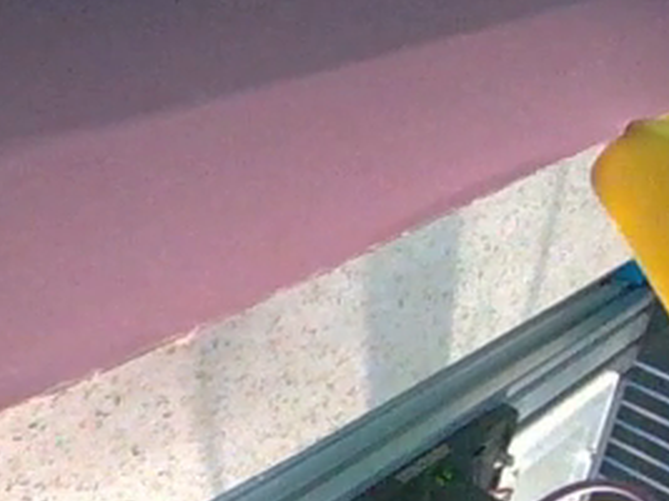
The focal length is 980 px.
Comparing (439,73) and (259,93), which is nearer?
(259,93)

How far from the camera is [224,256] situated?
0.120m

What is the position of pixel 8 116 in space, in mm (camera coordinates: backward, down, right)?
(-123, -18, -43)

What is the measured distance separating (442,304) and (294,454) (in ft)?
0.376

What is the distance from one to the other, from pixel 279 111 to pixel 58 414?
0.204 meters

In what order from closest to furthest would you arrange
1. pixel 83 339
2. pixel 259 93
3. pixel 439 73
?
1. pixel 83 339
2. pixel 259 93
3. pixel 439 73

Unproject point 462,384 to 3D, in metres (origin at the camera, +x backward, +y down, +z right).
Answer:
(-0.572, 0.074, 0.069)

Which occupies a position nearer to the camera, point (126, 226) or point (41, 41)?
point (126, 226)

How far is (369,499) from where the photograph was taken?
0.526 meters

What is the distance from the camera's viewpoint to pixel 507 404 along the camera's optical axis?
644 mm

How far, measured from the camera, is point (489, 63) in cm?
17.1

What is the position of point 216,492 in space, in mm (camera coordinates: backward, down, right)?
(-410, 101, -50)

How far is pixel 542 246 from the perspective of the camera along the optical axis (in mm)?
588

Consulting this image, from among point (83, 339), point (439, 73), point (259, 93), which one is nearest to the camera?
point (83, 339)

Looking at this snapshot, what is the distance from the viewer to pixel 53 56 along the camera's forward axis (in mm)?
150

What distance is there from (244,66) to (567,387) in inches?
23.99

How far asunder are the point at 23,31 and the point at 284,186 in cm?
6.3

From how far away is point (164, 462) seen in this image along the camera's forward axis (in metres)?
0.371

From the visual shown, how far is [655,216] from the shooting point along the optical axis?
17.6cm

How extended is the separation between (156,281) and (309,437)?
352mm

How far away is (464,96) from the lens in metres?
0.164

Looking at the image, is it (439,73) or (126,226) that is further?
(439,73)

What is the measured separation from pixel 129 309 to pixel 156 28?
0.077 metres
